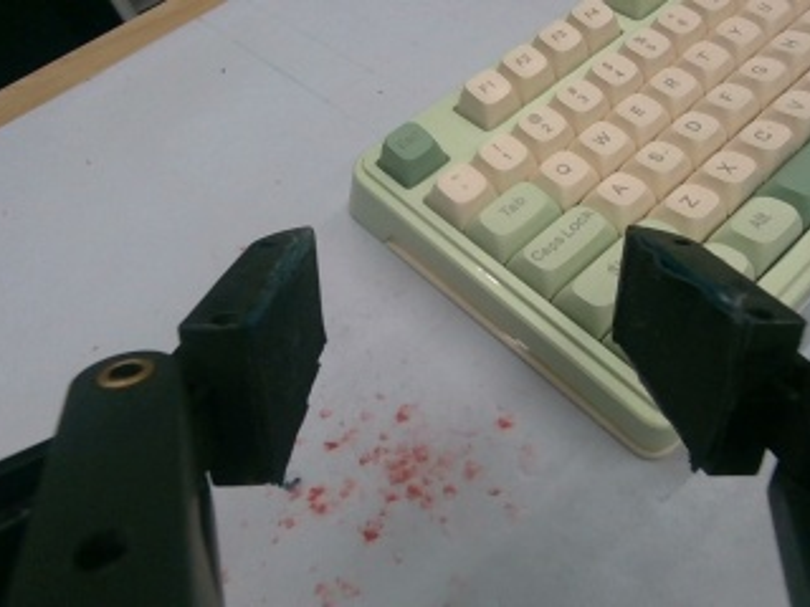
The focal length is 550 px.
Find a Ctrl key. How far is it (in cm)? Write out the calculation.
Pixel: (411, 158)
Edge pixels: (388, 135), (426, 172)
Size in pixels = √((426 − 388)² + (172 − 135)²) = 53 px
True size ≈ 1.9 cm
Depth = focal length × true size ÷ size in pixels = 550 × 1.9 ÷ 53 = 19.7 cm
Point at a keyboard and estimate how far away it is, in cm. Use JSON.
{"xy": [740, 122], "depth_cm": 18.4}
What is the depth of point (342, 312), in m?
0.20
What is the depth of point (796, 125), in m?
0.18
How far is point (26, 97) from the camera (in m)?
0.37
